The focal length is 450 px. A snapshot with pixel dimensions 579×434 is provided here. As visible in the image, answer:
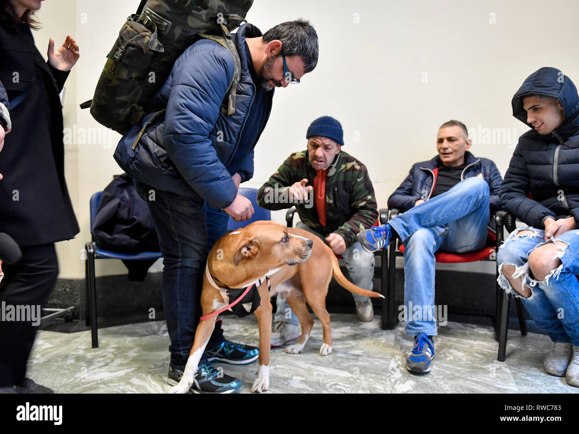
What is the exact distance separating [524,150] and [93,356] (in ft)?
8.94

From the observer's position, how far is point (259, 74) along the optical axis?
77.4 inches

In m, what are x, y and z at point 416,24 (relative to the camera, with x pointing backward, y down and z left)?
(-3.55, -1.51, -1.00)

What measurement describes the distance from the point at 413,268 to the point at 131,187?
1.97 metres

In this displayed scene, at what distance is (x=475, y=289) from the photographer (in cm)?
343

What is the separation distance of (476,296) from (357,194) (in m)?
1.27

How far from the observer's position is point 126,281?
11.4ft

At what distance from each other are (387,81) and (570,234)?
195 cm

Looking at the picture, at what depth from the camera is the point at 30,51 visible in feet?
5.87

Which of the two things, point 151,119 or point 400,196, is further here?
point 400,196

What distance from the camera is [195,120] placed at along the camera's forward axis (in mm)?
1681

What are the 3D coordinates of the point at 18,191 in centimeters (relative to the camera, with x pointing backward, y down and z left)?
(-176, -10, 105)

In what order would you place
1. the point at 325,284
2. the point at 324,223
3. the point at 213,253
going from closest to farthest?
the point at 213,253, the point at 325,284, the point at 324,223

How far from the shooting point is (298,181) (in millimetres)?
3178

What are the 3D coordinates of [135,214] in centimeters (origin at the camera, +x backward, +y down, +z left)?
(-301, -1, 103)

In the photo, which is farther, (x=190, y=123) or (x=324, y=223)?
(x=324, y=223)

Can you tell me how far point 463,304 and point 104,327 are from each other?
8.67 feet

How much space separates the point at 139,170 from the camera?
6.07 feet

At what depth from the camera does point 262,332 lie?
2.05 metres

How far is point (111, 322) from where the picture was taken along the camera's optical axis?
3.26 metres

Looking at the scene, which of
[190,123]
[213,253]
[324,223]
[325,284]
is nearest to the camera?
[190,123]

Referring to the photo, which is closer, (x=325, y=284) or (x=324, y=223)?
(x=325, y=284)

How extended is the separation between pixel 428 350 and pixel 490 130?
1.91 m
